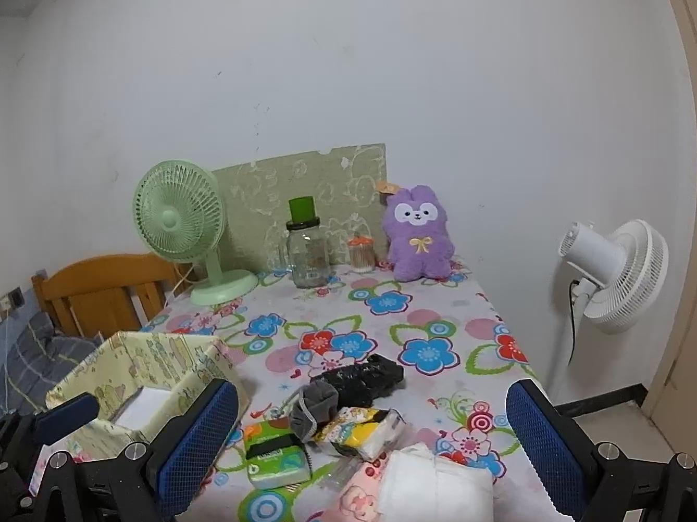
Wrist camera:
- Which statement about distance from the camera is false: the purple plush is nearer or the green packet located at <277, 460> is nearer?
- The purple plush is nearer
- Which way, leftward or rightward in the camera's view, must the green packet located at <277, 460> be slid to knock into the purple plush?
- Rightward
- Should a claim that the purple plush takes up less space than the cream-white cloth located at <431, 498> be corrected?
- Yes
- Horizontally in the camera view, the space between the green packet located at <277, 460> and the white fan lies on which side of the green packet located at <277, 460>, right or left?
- Right
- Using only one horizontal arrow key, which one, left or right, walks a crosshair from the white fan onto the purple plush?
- Left
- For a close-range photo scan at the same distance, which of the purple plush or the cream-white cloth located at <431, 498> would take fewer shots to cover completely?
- The cream-white cloth
